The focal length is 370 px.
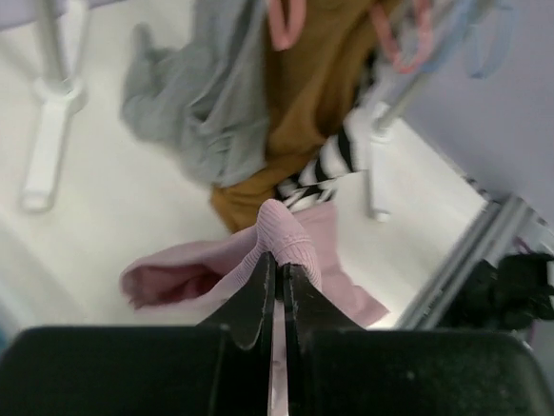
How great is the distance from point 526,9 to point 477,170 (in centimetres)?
31.0

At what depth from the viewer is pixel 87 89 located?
55.7cm

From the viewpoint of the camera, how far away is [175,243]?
1.598 ft

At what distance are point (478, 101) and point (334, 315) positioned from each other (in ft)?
2.487

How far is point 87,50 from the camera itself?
590 mm

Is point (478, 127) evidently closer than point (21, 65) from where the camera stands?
No

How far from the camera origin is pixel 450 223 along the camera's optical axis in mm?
656

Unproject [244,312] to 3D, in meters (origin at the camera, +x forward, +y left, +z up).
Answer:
(0.087, 0.008, -0.025)

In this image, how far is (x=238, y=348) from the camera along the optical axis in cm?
4.2

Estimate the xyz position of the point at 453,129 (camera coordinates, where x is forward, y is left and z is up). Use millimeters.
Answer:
(766, -371, 164)

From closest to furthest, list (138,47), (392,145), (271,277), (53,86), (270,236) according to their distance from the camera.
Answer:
(271,277) → (270,236) → (53,86) → (138,47) → (392,145)

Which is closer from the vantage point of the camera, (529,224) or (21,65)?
(21,65)

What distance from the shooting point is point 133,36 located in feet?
2.073

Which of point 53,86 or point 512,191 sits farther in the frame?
point 512,191

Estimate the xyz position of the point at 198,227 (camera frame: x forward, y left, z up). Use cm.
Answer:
(50.7, 10.6, -2.6)

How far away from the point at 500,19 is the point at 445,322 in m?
0.505

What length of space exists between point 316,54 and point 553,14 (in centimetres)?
43.6

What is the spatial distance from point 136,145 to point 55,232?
16.3cm

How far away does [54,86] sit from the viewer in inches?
19.90

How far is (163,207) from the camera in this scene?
1.659ft

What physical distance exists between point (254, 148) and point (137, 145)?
0.172m

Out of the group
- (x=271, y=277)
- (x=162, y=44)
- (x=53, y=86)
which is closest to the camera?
(x=271, y=277)

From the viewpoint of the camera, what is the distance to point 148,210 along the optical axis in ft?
1.628
